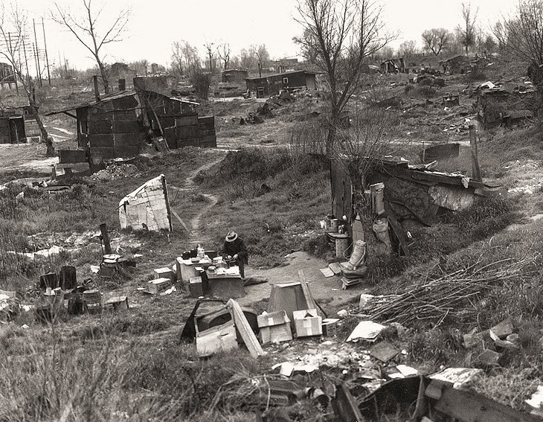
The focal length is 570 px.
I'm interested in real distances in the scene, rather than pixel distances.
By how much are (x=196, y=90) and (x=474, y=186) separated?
44.7 m

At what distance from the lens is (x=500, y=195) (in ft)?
41.0

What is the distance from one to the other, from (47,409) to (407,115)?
1204 inches

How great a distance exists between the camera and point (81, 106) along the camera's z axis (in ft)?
90.5

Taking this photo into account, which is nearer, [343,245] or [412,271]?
[412,271]

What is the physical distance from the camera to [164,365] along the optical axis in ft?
23.8

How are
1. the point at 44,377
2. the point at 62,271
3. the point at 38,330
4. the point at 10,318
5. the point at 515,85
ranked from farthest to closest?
the point at 515,85 → the point at 62,271 → the point at 10,318 → the point at 38,330 → the point at 44,377

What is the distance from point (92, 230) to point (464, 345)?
12.5 metres

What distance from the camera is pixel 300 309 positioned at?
9355 millimetres

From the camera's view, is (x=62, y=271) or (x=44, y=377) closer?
(x=44, y=377)

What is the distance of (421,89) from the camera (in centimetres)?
4052

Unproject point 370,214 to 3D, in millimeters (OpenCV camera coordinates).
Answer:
(2069, 77, 11916)

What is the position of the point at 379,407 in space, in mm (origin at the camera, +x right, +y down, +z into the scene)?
(1181, 2142, 6235)

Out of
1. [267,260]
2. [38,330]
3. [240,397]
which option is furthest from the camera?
[267,260]

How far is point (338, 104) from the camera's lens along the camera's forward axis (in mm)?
23548

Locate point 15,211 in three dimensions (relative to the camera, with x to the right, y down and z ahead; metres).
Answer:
(-8.39, 0.00, 18.82)

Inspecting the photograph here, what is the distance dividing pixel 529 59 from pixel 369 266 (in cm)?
1523

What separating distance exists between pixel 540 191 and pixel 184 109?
22.0m

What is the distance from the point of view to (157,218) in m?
16.4

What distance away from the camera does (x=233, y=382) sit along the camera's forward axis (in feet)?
22.7

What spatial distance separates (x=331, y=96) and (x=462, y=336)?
18.1 metres

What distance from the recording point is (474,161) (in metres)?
13.6

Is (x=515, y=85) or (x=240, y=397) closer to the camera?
(x=240, y=397)
